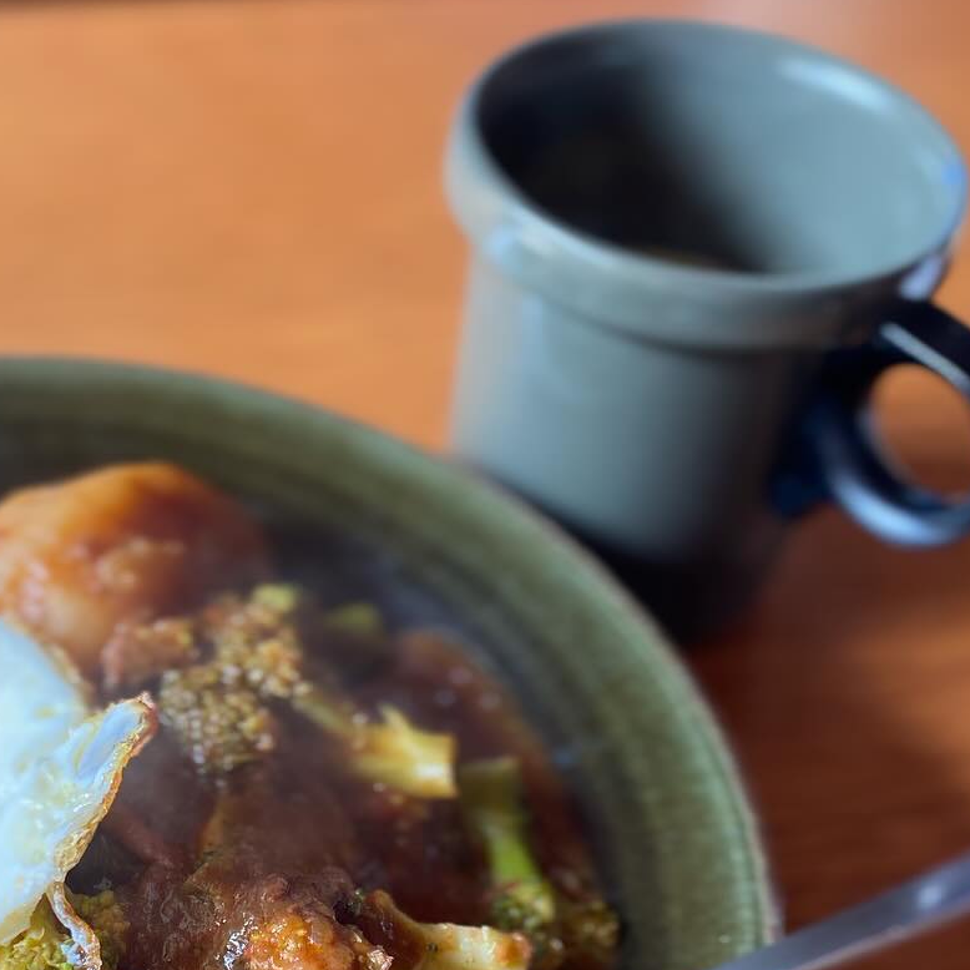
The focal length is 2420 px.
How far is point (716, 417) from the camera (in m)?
0.399
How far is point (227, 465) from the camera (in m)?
0.414
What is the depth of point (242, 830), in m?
0.347
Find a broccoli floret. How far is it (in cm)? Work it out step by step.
Location: (269, 678)
Edge pixels: (147, 642), (453, 772)
Size in pixels = √((453 − 147)² + (772 − 642)²) = 332 px
Real size ≈ 5.1 cm
Distance = focal length × real size / size in pixels = 2420 × 5.1 / 332 = 37.2 cm
